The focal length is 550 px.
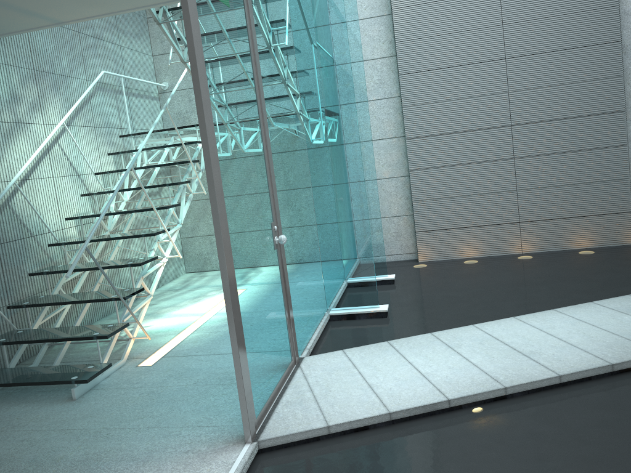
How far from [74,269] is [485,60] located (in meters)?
3.98

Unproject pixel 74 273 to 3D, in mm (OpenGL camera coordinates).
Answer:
(-1762, -410, -3988)

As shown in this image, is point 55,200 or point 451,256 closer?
point 55,200

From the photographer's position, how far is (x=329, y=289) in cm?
394

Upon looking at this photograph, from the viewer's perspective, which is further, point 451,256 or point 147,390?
point 451,256

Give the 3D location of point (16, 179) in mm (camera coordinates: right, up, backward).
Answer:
(-1996, 254, -3650)

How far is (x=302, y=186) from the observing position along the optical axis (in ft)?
11.8

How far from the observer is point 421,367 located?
2.74 metres

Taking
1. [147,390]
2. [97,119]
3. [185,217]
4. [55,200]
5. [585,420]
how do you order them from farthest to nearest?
[185,217], [97,119], [55,200], [147,390], [585,420]

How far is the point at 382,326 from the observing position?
3.66 meters

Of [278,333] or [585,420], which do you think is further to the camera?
[278,333]

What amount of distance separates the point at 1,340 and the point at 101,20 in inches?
123

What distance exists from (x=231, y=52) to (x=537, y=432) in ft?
6.73

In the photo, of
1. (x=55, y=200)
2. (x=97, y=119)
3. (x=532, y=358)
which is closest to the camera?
(x=532, y=358)

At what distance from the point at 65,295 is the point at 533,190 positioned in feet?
13.5

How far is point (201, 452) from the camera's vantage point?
7.17 ft

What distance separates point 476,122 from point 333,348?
292cm

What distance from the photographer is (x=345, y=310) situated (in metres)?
3.93

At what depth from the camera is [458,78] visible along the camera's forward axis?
17.1 ft

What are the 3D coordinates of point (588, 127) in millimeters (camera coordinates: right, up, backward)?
(2519, 834, -5034)

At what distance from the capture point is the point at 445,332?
320 centimetres

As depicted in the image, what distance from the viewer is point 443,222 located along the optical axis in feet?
17.7

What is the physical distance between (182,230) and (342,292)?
2813 mm
